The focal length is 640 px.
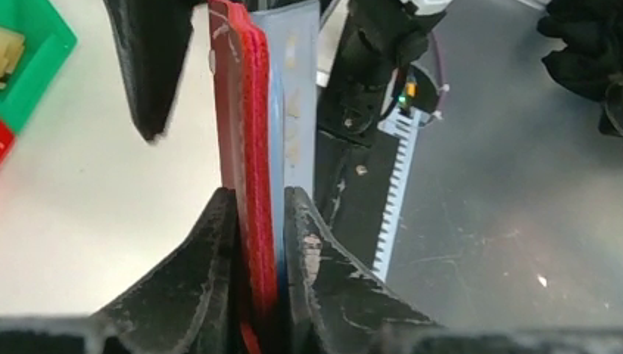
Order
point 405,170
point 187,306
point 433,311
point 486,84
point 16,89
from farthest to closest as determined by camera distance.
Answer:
1. point 486,84
2. point 405,170
3. point 433,311
4. point 16,89
5. point 187,306

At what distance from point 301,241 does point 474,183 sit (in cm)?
64.9

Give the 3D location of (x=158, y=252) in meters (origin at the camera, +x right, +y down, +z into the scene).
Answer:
(-0.136, 0.066, 0.563)

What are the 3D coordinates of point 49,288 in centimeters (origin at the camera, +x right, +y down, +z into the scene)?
(-21.5, 9.1, 51.7)

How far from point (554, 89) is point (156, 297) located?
84.7 cm

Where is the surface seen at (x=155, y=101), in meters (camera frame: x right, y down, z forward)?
(-0.051, -0.025, 0.202)

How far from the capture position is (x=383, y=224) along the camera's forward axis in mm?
658

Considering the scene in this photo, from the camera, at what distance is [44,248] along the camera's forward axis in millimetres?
529

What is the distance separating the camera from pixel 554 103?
837 millimetres

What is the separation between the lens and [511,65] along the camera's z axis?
843mm

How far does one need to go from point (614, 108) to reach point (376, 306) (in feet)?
2.723

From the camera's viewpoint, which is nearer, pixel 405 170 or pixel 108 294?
pixel 108 294

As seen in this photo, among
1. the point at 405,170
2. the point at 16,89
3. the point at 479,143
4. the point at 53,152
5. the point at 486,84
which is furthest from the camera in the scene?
the point at 486,84

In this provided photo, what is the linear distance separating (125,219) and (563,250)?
1.558 ft

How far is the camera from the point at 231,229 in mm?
113

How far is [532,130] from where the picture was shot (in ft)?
2.621

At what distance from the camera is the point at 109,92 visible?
613 millimetres

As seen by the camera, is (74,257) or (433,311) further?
(433,311)

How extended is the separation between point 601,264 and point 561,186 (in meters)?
0.097

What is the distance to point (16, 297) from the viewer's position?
1.658ft

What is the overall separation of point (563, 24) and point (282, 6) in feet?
2.482

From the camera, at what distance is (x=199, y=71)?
0.663 metres

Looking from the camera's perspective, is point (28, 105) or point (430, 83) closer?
point (28, 105)
